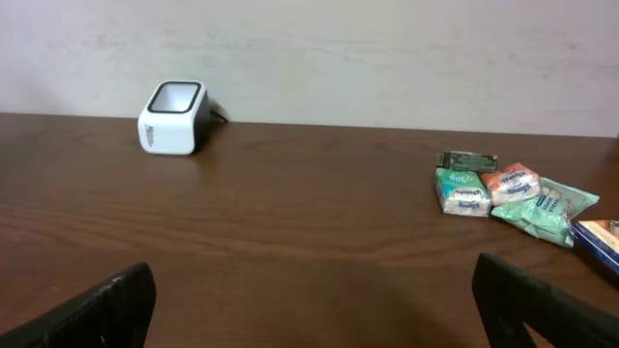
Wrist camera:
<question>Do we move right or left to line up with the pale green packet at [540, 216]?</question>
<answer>right</answer>
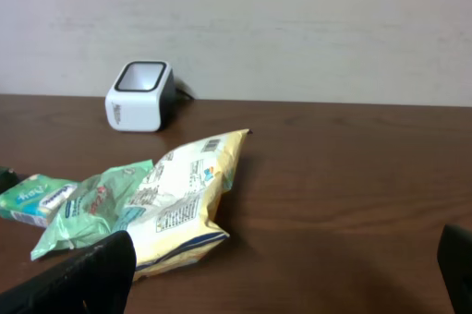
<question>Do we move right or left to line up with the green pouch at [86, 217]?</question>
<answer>left</answer>
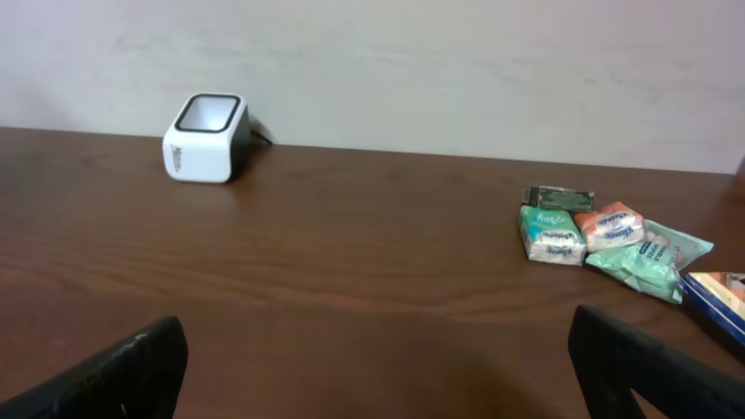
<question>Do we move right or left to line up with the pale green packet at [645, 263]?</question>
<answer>right</answer>
